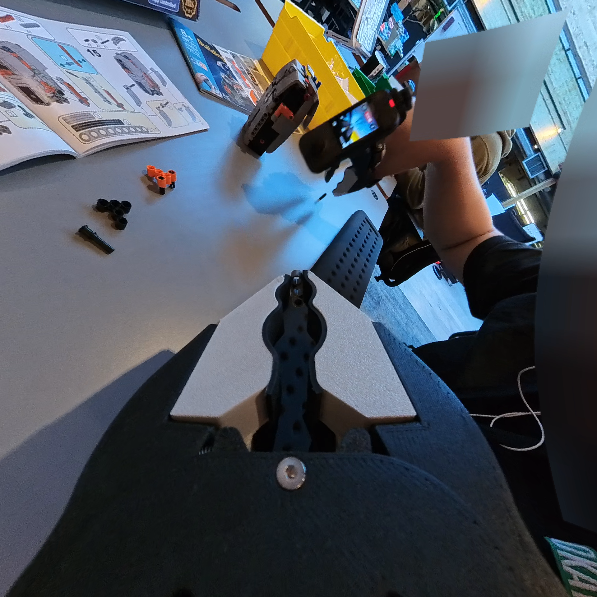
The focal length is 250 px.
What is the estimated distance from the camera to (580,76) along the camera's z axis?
13.559 ft

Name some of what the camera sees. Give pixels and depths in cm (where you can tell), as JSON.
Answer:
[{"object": "table", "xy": [181, 290], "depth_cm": 22.4}, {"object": "small grey beam", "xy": [296, 292]}]

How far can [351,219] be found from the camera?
514mm

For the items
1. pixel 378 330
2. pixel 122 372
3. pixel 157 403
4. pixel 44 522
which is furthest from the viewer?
pixel 122 372

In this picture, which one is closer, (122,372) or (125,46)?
(122,372)

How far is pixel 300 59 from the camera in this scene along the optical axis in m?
0.515

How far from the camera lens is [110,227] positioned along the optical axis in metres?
0.203

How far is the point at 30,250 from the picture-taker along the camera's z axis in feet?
0.537

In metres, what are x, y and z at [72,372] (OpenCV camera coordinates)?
(-0.140, 0.046, 0.155)

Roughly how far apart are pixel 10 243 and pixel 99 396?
111 mm

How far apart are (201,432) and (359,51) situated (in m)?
1.622

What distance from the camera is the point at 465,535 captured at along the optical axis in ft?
0.138

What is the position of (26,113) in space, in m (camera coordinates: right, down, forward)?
(-0.197, -0.134, 0.181)

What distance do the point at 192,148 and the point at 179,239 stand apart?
0.138m

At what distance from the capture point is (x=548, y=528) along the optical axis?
18.5 cm

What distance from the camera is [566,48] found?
159.25 inches

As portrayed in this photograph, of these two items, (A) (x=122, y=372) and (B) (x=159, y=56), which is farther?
(B) (x=159, y=56)

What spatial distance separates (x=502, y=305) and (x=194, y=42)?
593 millimetres
